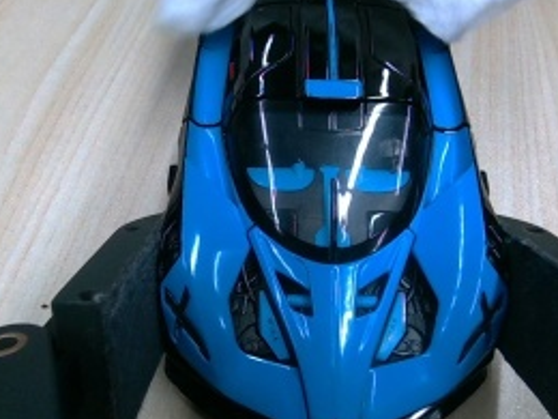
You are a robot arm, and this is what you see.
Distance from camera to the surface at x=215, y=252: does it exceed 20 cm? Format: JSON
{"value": false}
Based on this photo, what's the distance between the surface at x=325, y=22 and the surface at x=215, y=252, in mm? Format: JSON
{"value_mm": 49}
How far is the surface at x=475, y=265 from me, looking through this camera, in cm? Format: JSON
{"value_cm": 7.8}
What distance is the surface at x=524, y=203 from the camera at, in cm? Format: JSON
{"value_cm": 12.1}
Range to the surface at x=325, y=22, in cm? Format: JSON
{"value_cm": 9.1}
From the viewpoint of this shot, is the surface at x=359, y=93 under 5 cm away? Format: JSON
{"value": false}
